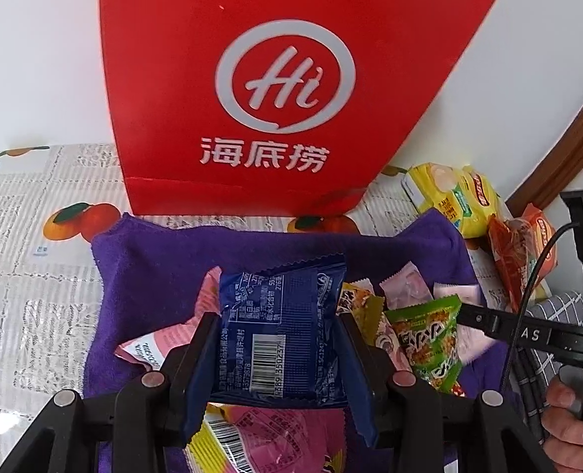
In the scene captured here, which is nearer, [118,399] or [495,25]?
[118,399]

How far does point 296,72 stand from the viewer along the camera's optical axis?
162 millimetres

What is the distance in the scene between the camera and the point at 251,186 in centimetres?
25.0

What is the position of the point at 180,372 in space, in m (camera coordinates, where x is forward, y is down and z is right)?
(0.076, 0.038, -0.031)

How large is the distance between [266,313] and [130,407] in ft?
0.20

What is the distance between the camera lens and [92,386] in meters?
0.14

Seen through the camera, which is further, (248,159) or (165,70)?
(248,159)

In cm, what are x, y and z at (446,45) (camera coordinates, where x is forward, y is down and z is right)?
(15.1, -12.3, 10.1)

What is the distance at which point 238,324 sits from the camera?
11.0 centimetres

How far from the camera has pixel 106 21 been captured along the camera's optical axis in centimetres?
10.9

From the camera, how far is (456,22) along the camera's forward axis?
13.4 centimetres

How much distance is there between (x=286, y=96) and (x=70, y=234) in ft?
0.73

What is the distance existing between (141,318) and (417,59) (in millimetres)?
251

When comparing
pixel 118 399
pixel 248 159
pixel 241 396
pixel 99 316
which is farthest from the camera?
pixel 248 159

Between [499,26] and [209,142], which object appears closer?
[209,142]

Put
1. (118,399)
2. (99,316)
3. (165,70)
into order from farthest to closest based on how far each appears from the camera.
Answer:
(99,316) > (165,70) > (118,399)

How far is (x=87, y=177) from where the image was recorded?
272 mm

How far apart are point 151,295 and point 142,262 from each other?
0.03 meters

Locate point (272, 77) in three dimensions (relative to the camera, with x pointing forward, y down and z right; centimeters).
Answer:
(16.3, -9.4, -1.0)

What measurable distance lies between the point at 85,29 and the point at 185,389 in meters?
0.31

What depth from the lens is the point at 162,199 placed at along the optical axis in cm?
25.0

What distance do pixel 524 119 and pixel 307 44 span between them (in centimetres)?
44.7

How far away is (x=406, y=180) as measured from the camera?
0.38 metres
